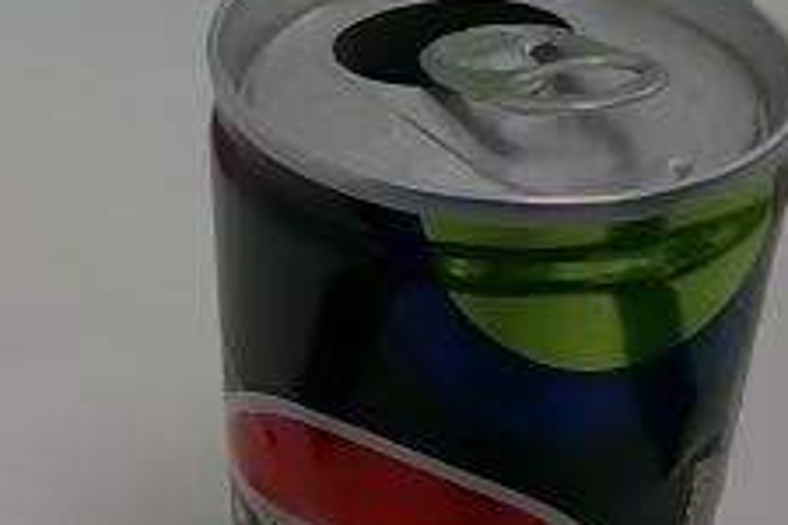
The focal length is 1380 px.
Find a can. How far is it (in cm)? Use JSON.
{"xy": [492, 295], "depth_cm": 10.6}
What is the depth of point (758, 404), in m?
0.242
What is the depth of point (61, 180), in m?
0.292
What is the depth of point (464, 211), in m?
0.103
